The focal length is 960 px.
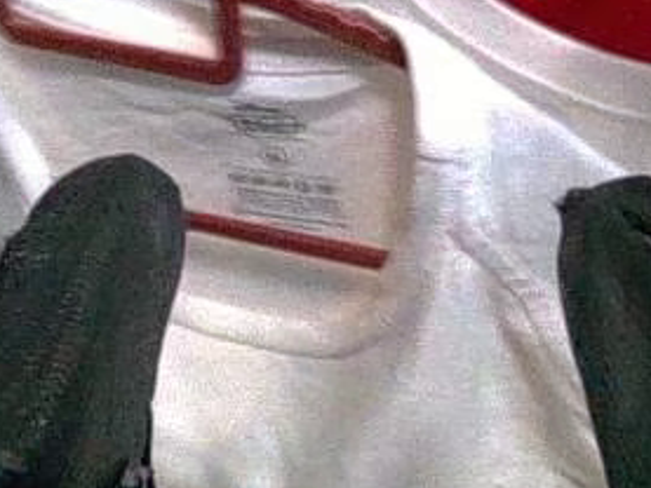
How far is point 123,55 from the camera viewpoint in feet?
0.88

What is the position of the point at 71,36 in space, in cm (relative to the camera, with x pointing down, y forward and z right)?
(-5.9, 26.8, -7.2)

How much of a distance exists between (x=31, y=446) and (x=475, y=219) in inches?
7.93

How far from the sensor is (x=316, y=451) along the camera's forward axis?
308 millimetres

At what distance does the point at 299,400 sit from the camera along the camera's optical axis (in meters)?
0.31

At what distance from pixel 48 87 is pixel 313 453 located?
0.14 metres

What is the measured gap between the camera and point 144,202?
9.0cm

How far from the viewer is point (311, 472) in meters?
0.31

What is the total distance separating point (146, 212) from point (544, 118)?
0.17 m

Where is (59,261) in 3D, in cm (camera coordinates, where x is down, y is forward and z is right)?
(0.1, 7.7, -2.1)

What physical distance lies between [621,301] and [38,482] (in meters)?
0.05

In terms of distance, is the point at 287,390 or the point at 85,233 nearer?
the point at 85,233

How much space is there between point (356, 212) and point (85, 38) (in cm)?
9.1

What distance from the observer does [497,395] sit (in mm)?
283

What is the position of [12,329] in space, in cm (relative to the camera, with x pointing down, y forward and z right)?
(0.6, 7.1, -2.3)

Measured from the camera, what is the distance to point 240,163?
0.911ft

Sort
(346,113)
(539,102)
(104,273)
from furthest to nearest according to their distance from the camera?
(539,102) → (346,113) → (104,273)

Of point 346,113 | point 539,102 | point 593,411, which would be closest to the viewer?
point 593,411

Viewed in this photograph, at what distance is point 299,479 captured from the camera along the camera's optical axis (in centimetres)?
31.5

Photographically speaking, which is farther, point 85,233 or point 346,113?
point 346,113

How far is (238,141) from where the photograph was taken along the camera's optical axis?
27.4 centimetres

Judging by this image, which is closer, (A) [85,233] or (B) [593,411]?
(A) [85,233]

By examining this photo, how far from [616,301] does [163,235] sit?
4.4 centimetres
